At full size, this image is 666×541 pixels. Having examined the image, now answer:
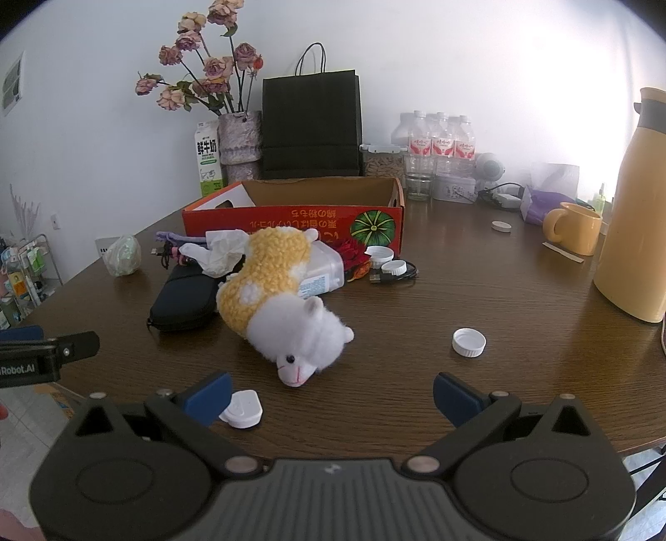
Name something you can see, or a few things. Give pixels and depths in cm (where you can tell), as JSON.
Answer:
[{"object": "tall yellow flask", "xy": [635, 208]}, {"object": "small white lid", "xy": [242, 409], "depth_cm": 19.7}, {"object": "black paper bag", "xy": [311, 125], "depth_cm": 69.1}, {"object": "red cardboard box", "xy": [300, 212], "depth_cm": 40.2}]

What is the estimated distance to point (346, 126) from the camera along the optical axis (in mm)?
674

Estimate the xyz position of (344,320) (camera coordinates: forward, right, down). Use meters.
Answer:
(0.303, 0.011, 0.019)

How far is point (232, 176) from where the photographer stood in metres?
0.807

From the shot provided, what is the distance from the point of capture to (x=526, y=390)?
0.688ft

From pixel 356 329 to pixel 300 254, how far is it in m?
0.088

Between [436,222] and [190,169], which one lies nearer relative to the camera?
[436,222]

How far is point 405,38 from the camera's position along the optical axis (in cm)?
60.0

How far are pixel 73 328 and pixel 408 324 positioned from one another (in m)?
0.412

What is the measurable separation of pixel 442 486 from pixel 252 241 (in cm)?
24.7

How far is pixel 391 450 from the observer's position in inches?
7.11

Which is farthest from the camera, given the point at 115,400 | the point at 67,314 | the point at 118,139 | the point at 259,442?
the point at 118,139

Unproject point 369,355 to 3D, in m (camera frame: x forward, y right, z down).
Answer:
(0.258, 0.030, 0.046)

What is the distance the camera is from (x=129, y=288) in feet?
1.238

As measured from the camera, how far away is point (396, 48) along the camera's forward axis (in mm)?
623

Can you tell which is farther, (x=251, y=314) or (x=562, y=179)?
(x=562, y=179)

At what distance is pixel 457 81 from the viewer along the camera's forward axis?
0.639 metres

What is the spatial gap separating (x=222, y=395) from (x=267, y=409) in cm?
10.8
